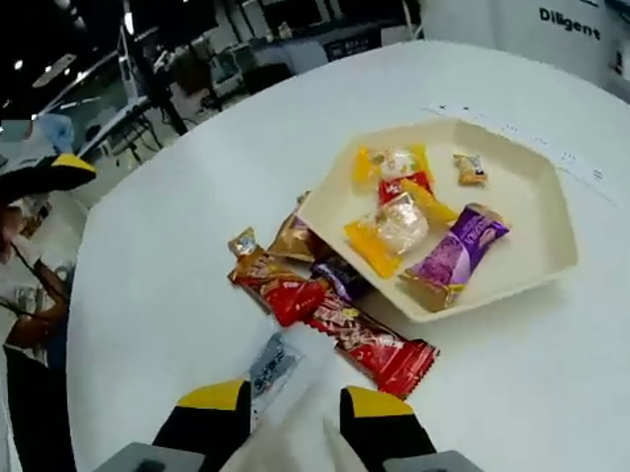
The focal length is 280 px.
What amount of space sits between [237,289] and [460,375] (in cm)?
17.3

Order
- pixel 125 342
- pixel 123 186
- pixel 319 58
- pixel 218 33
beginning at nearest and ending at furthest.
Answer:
pixel 125 342 < pixel 123 186 < pixel 319 58 < pixel 218 33

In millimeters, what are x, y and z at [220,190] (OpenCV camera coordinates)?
(-118, -59, 334)

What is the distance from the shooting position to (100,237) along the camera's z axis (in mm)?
382

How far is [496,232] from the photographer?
0.524ft

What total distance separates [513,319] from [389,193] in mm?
131

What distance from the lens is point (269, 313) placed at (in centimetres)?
19.0

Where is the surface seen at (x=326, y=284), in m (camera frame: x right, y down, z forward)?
(0.008, 0.032, 0.184)

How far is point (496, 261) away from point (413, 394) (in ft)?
0.34

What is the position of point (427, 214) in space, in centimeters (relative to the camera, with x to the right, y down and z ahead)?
(8.0, -1.6, 18.7)

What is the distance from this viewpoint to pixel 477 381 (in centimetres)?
11.9

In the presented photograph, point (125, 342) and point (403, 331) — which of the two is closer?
point (403, 331)

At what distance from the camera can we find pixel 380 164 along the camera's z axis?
23.5 centimetres

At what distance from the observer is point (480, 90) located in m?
0.37

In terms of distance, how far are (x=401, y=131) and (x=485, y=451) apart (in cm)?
26.9

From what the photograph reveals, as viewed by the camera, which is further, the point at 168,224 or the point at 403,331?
the point at 168,224

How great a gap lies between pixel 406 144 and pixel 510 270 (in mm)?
161

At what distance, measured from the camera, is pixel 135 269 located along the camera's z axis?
0.28m

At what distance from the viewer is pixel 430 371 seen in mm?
133

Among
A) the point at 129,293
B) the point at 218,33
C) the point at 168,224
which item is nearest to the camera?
the point at 129,293

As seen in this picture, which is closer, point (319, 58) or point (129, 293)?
point (129, 293)

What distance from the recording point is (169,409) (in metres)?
0.15

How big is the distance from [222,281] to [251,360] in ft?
0.27
